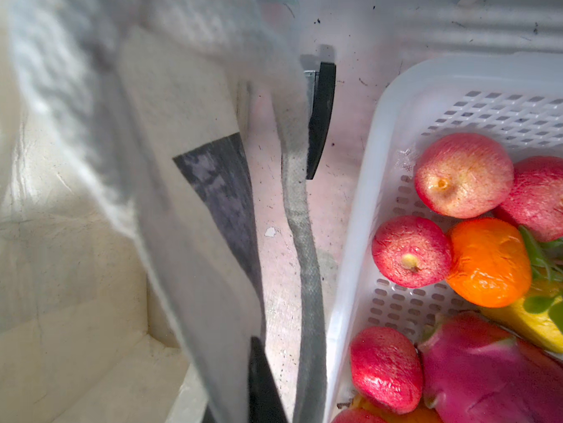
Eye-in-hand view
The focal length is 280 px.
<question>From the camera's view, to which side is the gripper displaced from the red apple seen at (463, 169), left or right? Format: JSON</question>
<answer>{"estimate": "left"}</answer>
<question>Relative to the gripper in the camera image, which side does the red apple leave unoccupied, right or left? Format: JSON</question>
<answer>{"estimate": "left"}</answer>
